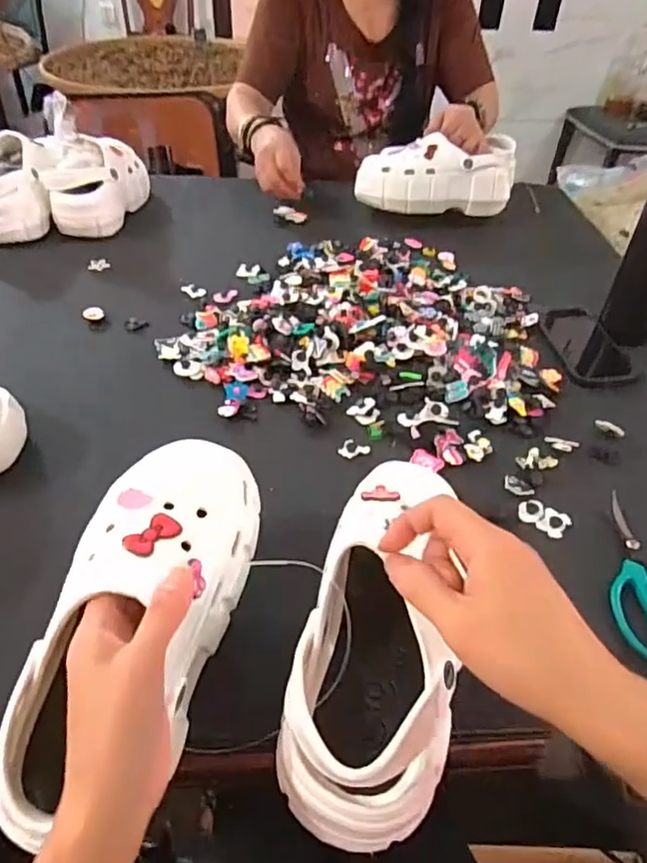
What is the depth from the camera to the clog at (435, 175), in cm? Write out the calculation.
Opposite edges: (356, 174), (515, 176)
Actual span across the line of sight ≈ 26.0 cm
Span in the image = √((515 − 356)² + (176 − 174)²) = 159 px
Focal length ≈ 580 px
Distance from the camera = focal length × actual span ÷ span in the image = 580 × 26.0 ÷ 159 = 94.8 cm
